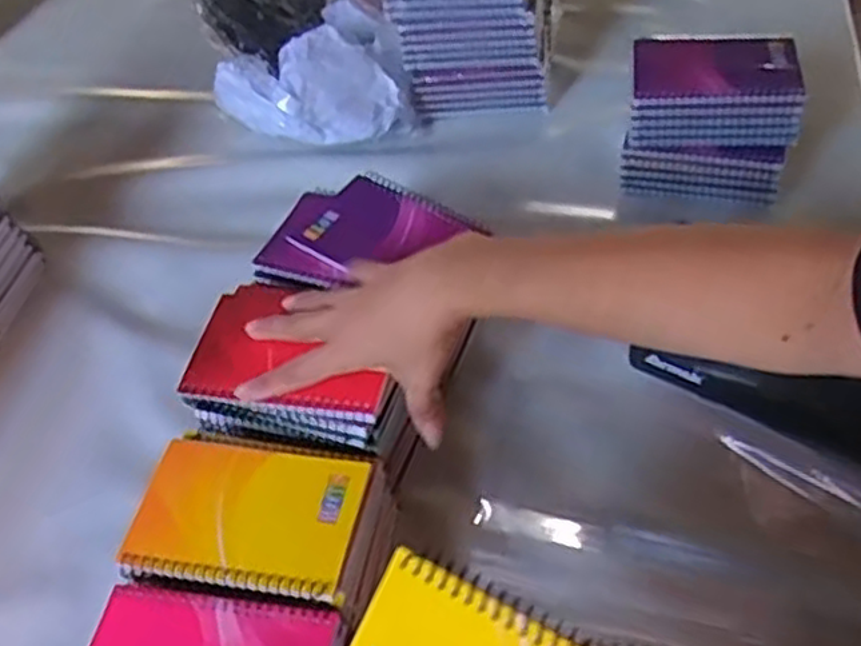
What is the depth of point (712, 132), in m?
0.678
